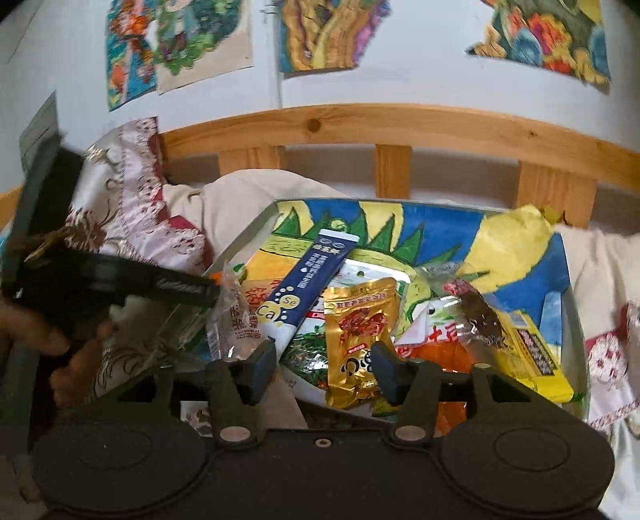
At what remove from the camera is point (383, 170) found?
0.36m

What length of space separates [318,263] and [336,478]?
245 millimetres

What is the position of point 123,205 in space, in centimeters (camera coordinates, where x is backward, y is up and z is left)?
(-37.3, 10.9, 30.4)

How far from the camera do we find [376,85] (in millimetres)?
363

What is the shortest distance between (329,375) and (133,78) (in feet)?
2.52

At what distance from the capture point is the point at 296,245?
367 mm

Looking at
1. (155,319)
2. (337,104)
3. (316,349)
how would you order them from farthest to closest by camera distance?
(337,104), (155,319), (316,349)

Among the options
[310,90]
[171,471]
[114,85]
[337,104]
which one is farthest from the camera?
[114,85]

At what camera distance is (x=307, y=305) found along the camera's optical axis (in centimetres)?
24.5

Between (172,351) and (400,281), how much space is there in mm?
226

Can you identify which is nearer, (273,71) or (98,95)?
(273,71)

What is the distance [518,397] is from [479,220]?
0.28 meters

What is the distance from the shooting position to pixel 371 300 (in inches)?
9.32

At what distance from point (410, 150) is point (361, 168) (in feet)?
0.25

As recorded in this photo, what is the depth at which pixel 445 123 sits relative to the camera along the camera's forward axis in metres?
0.30

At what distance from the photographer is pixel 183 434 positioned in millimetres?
52

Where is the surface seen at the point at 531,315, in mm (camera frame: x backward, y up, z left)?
(-212, -34, -180)

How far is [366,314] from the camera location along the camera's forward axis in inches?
9.10

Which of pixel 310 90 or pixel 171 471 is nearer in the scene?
pixel 171 471

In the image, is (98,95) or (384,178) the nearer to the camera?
(384,178)

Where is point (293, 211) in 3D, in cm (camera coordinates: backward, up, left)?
(-39.8, 8.7, 4.0)

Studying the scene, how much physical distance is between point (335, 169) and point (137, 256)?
293 millimetres

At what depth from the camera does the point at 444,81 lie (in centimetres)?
32.4
